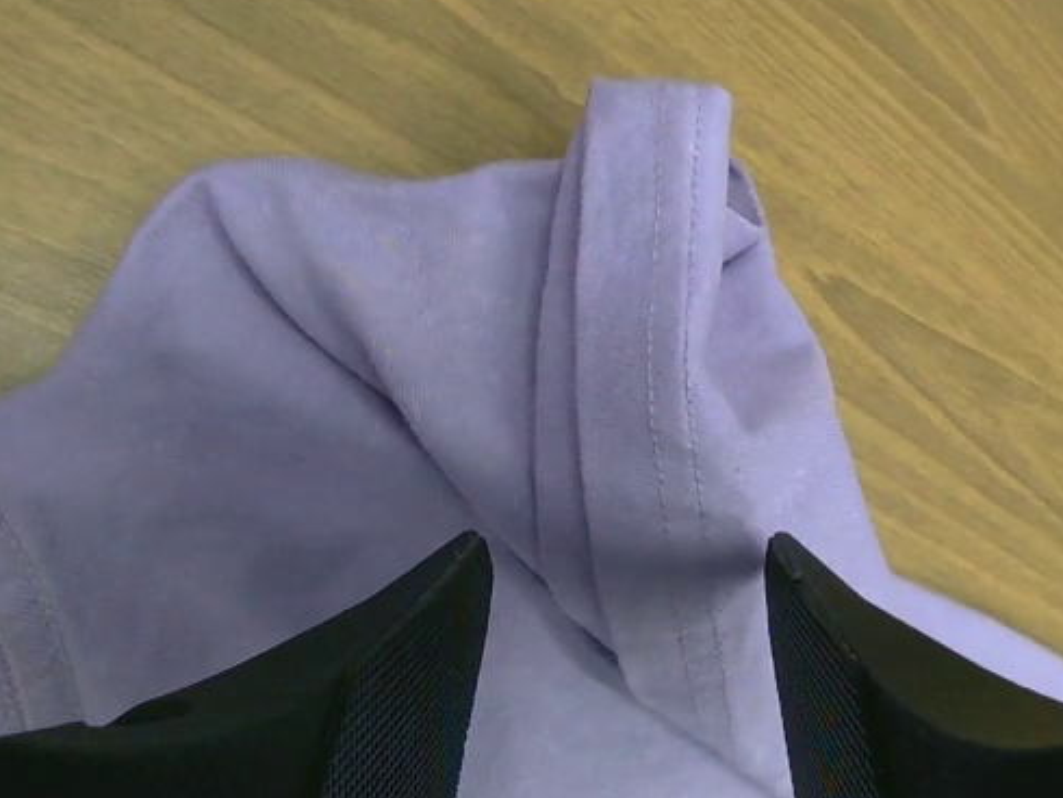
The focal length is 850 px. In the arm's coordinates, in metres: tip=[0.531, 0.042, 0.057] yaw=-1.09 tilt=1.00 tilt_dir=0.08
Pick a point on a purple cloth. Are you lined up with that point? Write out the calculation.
Purple cloth: at (333, 369)
Going straight down, the gripper lands at: (619, 552)
Error right in the image: about -0.044 m
Error up in the image: about 0.033 m
Image right, in the arm's axes = (cos(yaw), sin(yaw)) = (cos(-1.09), sin(-1.09)) = (0.462, -0.887)
Image up, in the arm's axes = (-sin(yaw), cos(yaw)) = (0.887, 0.462)
Move = error right * image right + error up * image up = -0.044 * (0.462, -0.887) + 0.033 * (0.887, 0.462) = (0.009, 0.054) m
New position = tip + move = (0.531, 0.042) + (0.009, 0.054) = (0.540, 0.096) m
Length of the move = sqrt(0.009^2 + 0.054^2) = 0.055 m
Lined up (within 0.02 m)? 0.055 >= 0.02, so no
